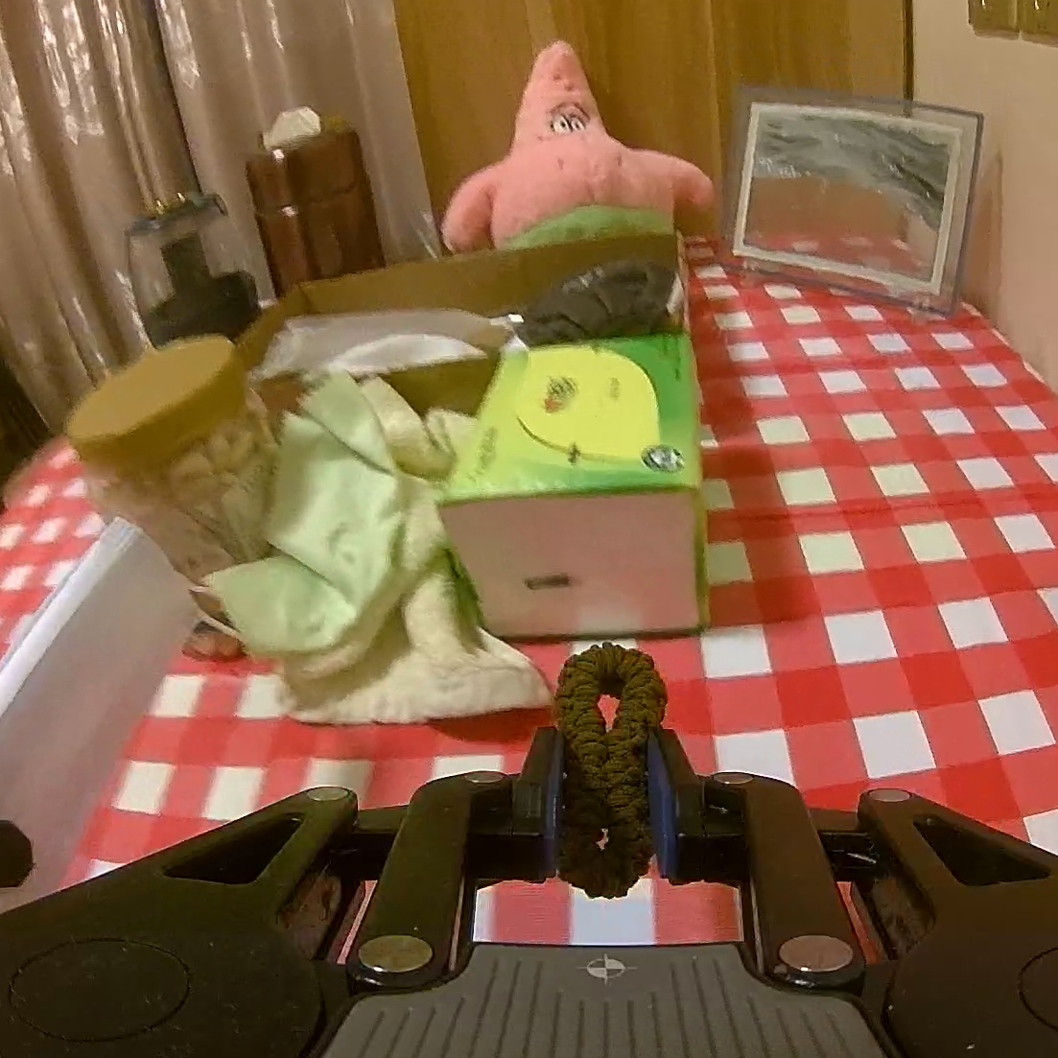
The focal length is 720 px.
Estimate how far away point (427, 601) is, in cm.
29.1
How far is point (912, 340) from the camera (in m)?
0.484
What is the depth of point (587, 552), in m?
0.272
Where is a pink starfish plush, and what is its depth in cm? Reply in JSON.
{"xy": [560, 165], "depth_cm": 51.4}
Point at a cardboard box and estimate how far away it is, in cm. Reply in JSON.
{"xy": [571, 506], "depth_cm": 25.7}
